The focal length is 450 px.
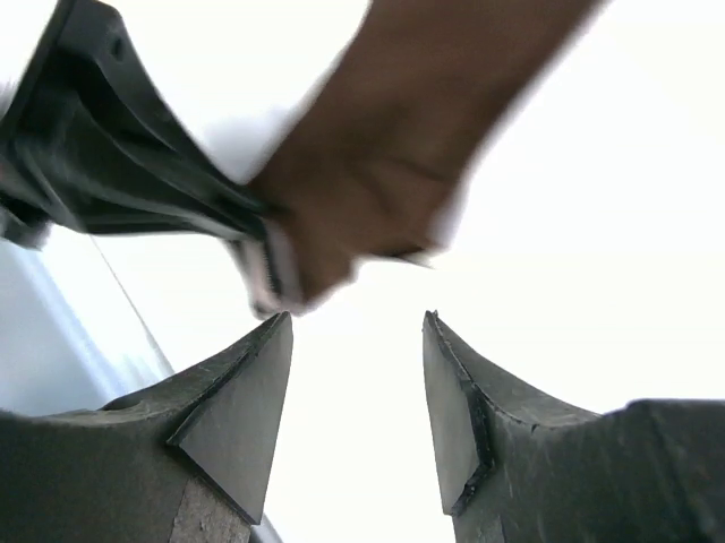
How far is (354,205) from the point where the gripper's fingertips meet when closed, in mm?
91

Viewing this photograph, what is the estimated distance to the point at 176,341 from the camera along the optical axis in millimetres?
321

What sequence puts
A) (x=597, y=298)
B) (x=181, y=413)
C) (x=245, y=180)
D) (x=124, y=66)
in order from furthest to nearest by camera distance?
(x=245, y=180) > (x=597, y=298) > (x=124, y=66) > (x=181, y=413)

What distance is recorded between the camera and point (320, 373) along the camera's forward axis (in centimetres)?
26.8

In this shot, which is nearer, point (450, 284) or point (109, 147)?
point (109, 147)

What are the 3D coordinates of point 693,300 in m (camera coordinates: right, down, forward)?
(0.126, 0.012, 0.172)

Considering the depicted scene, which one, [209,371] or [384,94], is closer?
[209,371]

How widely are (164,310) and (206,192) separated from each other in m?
0.145

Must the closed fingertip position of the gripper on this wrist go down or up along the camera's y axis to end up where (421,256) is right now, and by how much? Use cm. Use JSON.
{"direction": "up", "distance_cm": 2.5}

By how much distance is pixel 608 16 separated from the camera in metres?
0.161

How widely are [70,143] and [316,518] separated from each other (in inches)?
10.69

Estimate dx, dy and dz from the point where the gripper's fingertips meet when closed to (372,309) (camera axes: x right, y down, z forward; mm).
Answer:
(6, 3, 90)

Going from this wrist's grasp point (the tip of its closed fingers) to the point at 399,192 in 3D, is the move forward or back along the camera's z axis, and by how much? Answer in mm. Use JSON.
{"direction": "forward", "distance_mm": 65}

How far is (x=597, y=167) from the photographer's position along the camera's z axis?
175 millimetres

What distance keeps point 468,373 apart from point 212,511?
55 mm

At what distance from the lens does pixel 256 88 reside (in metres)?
0.236

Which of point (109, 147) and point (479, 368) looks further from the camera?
point (109, 147)

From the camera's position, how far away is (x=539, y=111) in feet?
0.589

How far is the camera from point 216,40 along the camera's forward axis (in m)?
0.239

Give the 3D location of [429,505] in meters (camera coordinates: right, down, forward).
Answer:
(0.034, 0.137, 0.257)

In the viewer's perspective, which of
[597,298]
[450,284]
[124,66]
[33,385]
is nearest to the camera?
[124,66]

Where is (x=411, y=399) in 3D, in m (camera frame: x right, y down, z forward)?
(0.022, 0.071, 0.243)

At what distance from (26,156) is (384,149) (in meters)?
0.136

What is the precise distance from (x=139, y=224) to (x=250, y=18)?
11.9cm

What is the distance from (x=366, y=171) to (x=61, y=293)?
1.000 ft

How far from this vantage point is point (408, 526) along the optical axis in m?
0.268

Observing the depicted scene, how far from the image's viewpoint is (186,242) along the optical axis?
290 mm
